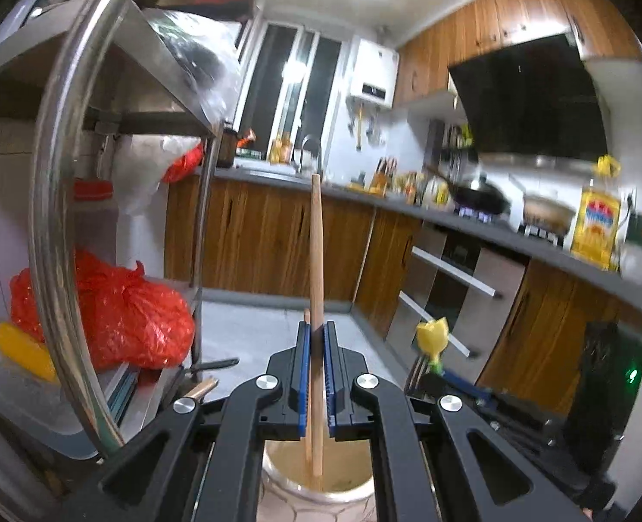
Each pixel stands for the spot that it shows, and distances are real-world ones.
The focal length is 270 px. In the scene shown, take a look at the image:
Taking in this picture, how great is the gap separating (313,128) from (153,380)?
2.104 metres

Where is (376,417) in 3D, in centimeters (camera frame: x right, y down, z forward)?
(1.7, 4.5, 6.7)

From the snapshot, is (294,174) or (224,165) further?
(294,174)

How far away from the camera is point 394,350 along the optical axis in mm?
1195

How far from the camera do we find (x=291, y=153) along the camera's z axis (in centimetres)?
193.2

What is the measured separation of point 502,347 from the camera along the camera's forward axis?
0.627 m

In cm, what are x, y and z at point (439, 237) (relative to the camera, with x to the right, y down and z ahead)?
(47.9, -9.5, 99.6)

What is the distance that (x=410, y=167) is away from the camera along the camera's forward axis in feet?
6.075

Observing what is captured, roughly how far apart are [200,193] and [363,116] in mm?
1743

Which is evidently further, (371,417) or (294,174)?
(294,174)

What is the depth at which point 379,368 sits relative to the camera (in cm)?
123.5

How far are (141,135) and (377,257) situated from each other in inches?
50.84

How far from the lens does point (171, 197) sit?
4.180 ft

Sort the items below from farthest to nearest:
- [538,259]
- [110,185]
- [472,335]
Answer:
[472,335] → [538,259] → [110,185]

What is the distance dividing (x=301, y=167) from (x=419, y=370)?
1868 mm

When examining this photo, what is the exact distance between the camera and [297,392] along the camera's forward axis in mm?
77

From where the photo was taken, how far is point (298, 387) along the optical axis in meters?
0.079

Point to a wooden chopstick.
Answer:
(316,251)

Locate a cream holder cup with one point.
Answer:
[316, 496]
